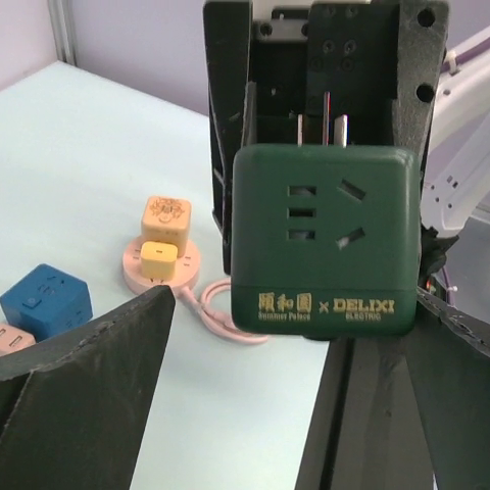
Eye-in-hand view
Q: how far the blue cube from gripper fingers
Round it.
A: 35 centimeters.
